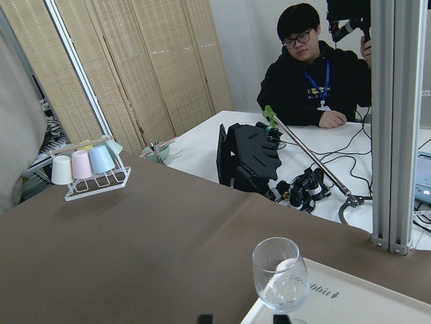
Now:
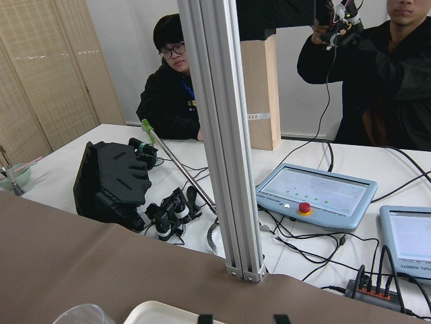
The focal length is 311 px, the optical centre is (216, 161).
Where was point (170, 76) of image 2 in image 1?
[291, 65]
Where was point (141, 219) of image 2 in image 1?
[272, 193]
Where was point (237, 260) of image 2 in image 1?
[385, 233]
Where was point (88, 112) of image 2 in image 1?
[205, 100]
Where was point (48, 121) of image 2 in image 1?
[173, 108]
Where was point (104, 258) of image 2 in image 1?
[250, 219]
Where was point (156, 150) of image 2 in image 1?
[281, 133]
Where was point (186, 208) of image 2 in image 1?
[319, 186]
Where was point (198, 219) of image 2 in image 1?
[327, 198]
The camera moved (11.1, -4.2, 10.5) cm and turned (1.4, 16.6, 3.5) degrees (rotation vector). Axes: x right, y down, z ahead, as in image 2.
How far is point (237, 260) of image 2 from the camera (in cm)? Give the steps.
In image 1: (385, 233)
Lens distortion: small
Without the rotation = (385, 233) rotated by (-1.4, -16.6, -3.5) degrees = (286, 226)
Disparity in x = 286 − 237 = 49 px
Pixels from centre = 286 − 216 = 70 px
Depth = (focal length × move right − pixels from centre × move ahead) ÷ disparity = (311 × 11.1 − 70 × 10.5) ÷ 49 = (3452.1 − 735) ÷ 49 = 2717.1 ÷ 49 = 55.5 cm
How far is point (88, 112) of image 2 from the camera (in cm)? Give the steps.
In image 1: (205, 100)
Lens distortion: small
Without the rotation = (205, 100) rotated by (-1.4, -16.6, -3.5) degrees = (108, 108)
Disparity in x = 108 − 88 = 20 px
Pixels from centre = 108 − 216 = -108 px
Depth = (focal length × move right − pixels from centre × move ahead) ÷ disparity = (311 × 11.1 − (-108) × 10.5) ÷ 20 = (3452.1 − (-1134)) ÷ 20 = 4586.1 ÷ 20 = 229.3 cm
